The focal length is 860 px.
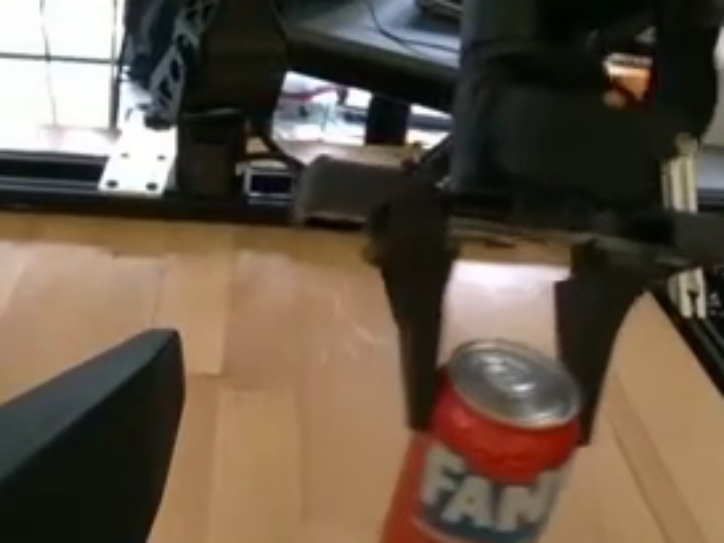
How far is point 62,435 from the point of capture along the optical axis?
7.8 cm

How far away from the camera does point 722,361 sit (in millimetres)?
595

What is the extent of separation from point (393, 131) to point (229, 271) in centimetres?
41.0

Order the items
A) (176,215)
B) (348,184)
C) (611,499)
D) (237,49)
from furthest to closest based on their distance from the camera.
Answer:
(176,215)
(237,49)
(611,499)
(348,184)

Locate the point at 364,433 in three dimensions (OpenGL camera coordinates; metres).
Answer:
(0.002, -0.091, -0.496)

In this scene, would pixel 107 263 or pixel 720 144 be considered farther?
pixel 720 144

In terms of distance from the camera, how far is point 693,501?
18.79 inches

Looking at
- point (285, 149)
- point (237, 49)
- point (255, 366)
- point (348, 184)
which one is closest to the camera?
point (348, 184)

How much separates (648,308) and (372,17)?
53.2cm

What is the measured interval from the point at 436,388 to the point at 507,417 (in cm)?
3.1

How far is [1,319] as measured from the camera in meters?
0.55

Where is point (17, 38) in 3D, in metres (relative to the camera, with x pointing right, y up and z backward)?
(-1.294, 0.878, -3.200)

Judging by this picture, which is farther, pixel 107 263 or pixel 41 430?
pixel 107 263

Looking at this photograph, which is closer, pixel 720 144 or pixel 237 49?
pixel 237 49

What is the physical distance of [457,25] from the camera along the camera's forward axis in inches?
40.42

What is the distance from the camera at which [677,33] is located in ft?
0.96

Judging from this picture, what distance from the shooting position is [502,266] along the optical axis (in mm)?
673

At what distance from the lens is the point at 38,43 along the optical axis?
10.571ft

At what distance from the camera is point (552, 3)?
333mm

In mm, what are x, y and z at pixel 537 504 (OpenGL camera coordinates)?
(70, -92, -345)

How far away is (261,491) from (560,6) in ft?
0.92

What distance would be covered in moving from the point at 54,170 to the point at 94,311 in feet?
0.62

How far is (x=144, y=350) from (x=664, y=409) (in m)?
0.50
